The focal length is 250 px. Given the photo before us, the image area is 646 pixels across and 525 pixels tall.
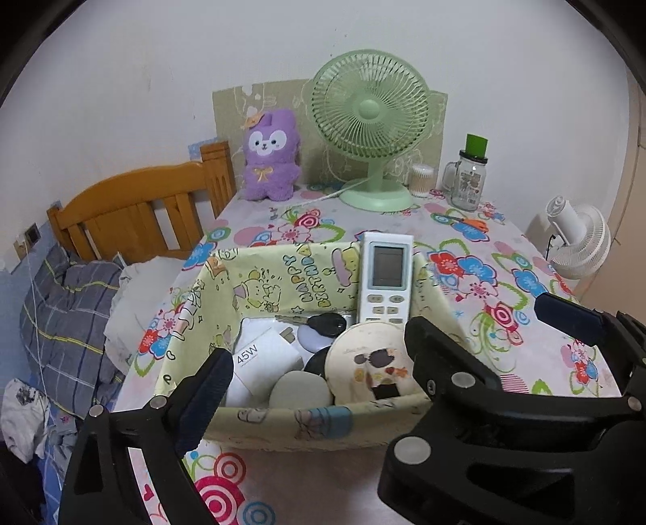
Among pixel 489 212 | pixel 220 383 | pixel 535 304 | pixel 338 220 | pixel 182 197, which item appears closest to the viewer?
pixel 220 383

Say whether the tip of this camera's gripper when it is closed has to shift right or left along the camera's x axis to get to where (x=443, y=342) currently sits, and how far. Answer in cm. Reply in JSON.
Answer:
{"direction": "right", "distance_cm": 4.1}

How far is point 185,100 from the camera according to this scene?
1.446 feet

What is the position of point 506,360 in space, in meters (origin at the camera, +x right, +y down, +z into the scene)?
(0.212, 0.092, 0.223)

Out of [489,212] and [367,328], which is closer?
[367,328]

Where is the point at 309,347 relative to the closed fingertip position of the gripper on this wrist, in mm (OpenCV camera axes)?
(-16, 30, 110)

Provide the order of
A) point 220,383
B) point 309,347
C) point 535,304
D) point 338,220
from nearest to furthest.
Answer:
point 220,383 < point 535,304 < point 309,347 < point 338,220

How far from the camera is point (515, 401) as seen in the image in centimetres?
4.4

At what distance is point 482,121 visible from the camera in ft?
1.565

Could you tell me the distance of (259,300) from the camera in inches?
9.82

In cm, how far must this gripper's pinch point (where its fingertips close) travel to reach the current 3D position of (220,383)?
5.9

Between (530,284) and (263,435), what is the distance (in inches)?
17.41

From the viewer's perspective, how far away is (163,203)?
0.617 metres

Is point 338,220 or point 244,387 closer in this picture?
point 244,387

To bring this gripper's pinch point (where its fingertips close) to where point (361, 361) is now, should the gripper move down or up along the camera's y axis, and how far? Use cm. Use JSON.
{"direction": "down", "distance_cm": 2.5}

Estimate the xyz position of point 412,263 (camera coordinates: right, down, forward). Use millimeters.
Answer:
(76, -16, 207)

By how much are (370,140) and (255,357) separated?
14.91 inches

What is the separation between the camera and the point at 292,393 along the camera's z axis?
0.177m

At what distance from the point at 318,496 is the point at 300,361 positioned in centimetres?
12.1

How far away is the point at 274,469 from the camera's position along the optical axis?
15.9 cm

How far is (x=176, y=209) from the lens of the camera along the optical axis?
61.9 centimetres

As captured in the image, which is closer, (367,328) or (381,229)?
(367,328)

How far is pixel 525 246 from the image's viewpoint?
40.8 cm

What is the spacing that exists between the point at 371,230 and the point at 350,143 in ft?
0.534

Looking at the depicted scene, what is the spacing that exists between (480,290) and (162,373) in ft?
1.241

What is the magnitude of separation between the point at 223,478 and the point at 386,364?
6.71 inches

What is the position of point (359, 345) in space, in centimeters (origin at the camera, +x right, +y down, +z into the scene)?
(2.7, 4.9, 18.7)
